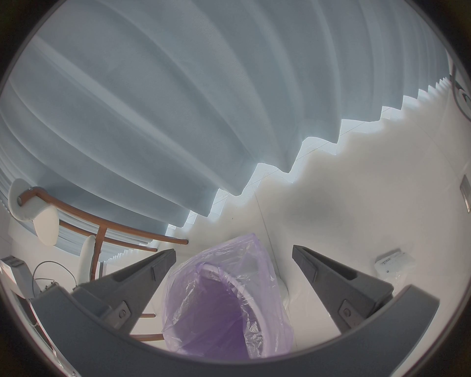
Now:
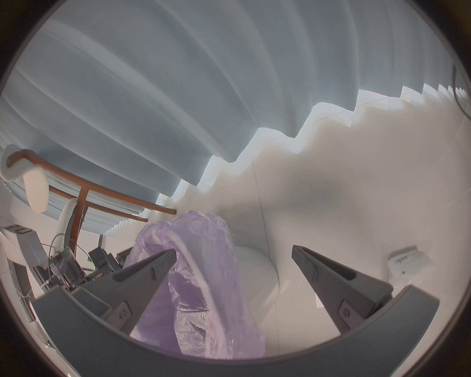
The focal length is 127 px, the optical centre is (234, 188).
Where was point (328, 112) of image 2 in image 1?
[316, 143]
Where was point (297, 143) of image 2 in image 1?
[292, 175]
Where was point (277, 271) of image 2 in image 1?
[287, 283]
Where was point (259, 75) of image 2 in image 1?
[259, 128]
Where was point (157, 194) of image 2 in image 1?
[166, 225]
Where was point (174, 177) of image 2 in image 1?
[184, 209]
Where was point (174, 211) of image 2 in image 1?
[186, 241]
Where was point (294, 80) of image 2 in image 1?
[286, 128]
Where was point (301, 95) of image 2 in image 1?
[293, 137]
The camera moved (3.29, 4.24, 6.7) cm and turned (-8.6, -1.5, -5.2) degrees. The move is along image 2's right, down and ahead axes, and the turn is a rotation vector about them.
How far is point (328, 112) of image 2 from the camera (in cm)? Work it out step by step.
Same point in image 1: (316, 143)
Lens distortion: too large to triangulate
Depth ≈ 30.7 cm
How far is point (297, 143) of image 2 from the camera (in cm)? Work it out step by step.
Same point in image 1: (292, 175)
Lens distortion: too large to triangulate
Depth ≈ 34.4 cm
